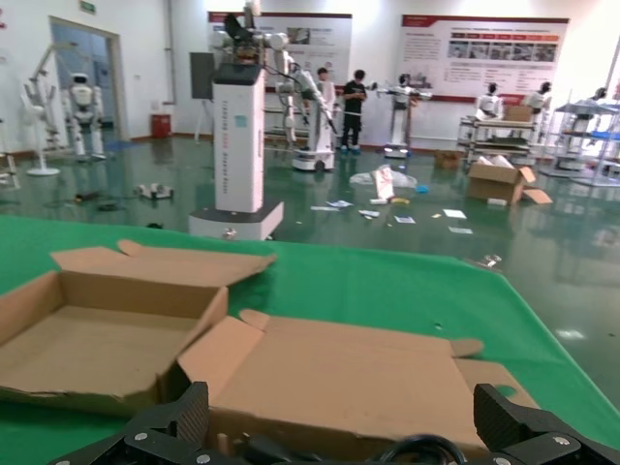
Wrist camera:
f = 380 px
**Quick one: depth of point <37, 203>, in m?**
3.770 m.

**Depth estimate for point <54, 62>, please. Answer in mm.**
5551 mm.

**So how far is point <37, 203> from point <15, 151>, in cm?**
219.9 cm.

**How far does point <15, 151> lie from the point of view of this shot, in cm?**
524.3 cm.

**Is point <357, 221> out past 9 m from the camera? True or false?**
False.

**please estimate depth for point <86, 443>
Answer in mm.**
327 mm.

